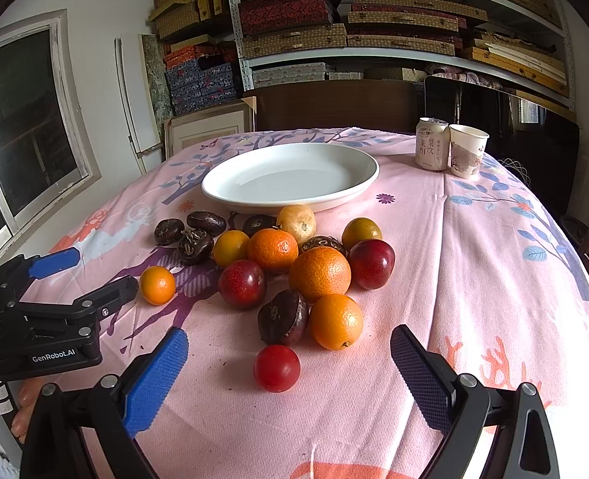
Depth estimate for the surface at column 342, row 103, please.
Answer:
It's 108.9 cm away.
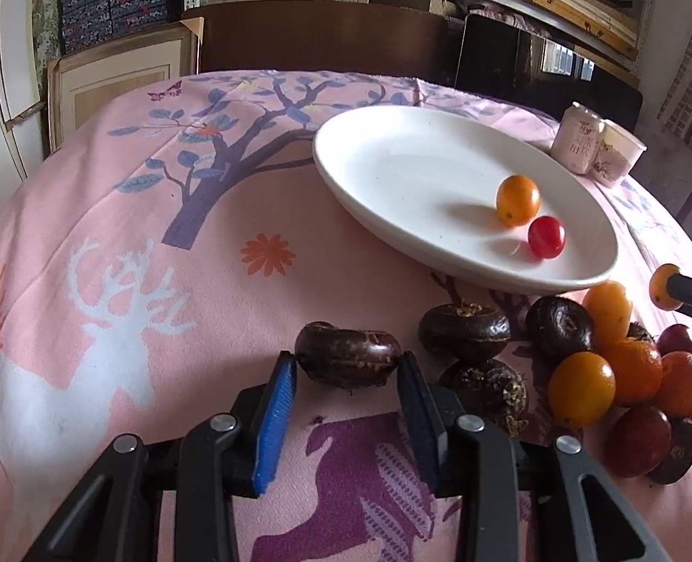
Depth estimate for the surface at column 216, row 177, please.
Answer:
It's 24.1 cm away.
